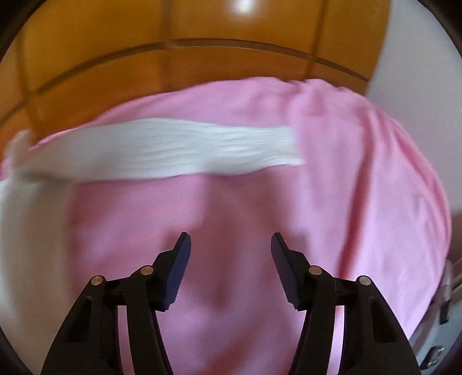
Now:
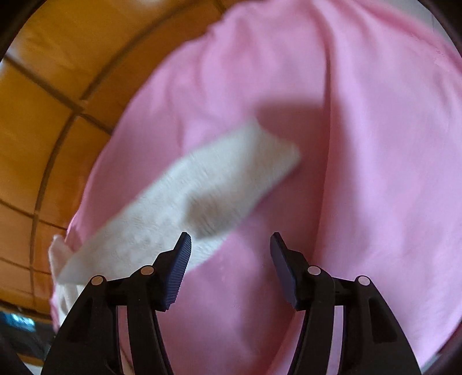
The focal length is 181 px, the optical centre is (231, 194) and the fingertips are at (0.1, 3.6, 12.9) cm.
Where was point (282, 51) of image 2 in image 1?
[341, 133]
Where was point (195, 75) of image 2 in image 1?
[280, 105]
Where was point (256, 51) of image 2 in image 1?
[325, 123]
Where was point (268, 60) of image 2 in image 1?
[330, 134]
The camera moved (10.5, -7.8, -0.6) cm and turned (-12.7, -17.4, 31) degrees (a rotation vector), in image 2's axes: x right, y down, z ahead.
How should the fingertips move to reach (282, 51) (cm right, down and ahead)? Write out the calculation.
In image 1: (341, 133)
Lens distortion: too large to triangulate
Depth by eye ≈ 18.9 cm
Right of the camera ≈ 7.1 cm
Down from the camera ≈ -20.3 cm
From the fingertips = (right, down, depth) − fingertips = (7.1, -20.3, 18.9) − (0.1, 3.6, 12.9) = (7.0, -23.9, 6.0) cm
Would the fingertips close on that exact spot? no
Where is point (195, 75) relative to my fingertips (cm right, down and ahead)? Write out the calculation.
In image 1: (280, 105)
Lens distortion: too large to triangulate
Depth by eye ≈ 24.3 cm
Right of the camera ≈ -5.9 cm
Down from the camera ≈ -19.5 cm
From the fingertips = (right, down, depth) − fingertips = (-5.9, -19.5, 24.3) − (0.1, 3.6, 12.9) = (-6.0, -23.1, 11.4) cm
Would the fingertips close on that exact spot? no
